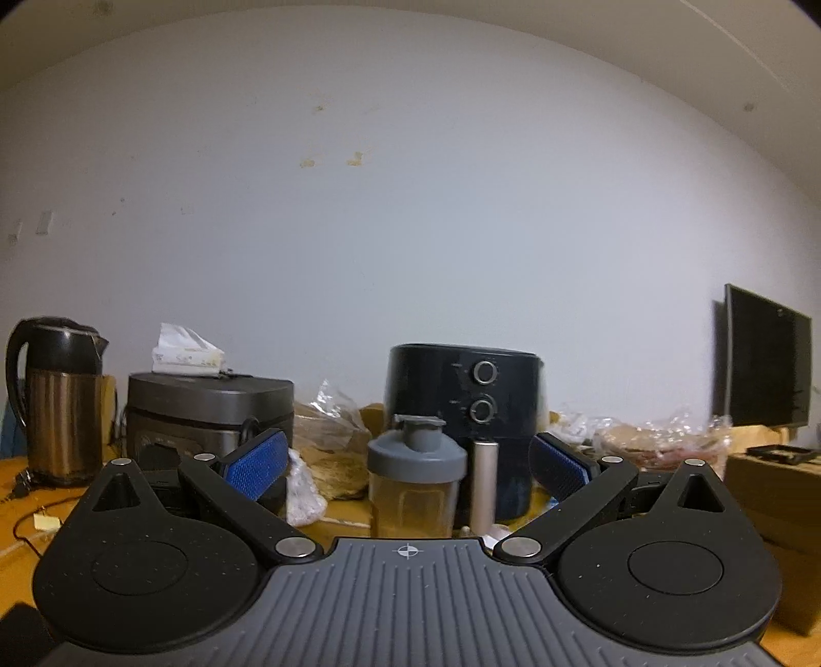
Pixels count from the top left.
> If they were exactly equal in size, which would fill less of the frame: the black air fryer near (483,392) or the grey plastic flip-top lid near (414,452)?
the black air fryer
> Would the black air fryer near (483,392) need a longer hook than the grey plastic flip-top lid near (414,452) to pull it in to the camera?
yes
